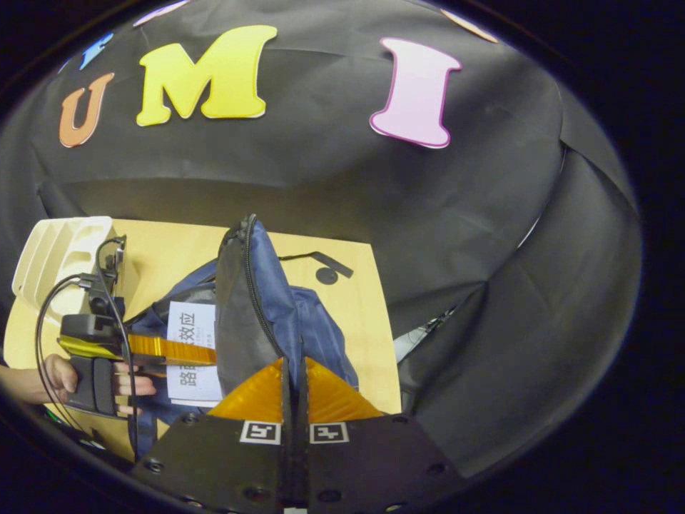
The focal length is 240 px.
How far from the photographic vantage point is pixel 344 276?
1.930ft

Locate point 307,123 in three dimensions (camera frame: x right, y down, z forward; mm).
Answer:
(-51, -305, 399)

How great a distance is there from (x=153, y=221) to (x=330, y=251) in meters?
0.581

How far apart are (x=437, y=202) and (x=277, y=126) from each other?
41.1 centimetres

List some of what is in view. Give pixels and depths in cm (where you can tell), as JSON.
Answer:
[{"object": "bag strap", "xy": [335, 265], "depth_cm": 60.5}, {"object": "wooden table", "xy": [354, 322], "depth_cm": 49.4}, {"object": "white bookshelf rack", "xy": [55, 247]}]

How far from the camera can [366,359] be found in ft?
1.413

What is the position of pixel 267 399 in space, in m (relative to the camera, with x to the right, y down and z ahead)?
(-0.031, 0.072, 0.084)

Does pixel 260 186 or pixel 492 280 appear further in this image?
pixel 492 280

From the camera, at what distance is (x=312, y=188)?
518mm

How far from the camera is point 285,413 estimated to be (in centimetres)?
7.4

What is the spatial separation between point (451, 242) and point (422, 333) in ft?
2.919

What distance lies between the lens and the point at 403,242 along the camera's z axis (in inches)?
26.18

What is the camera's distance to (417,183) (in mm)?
509

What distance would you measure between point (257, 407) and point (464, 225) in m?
0.648

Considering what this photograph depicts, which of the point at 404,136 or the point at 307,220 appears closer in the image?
the point at 404,136

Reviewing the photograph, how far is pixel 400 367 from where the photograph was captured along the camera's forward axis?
117.9cm

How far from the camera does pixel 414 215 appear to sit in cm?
58.8

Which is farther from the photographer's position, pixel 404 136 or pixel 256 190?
pixel 256 190
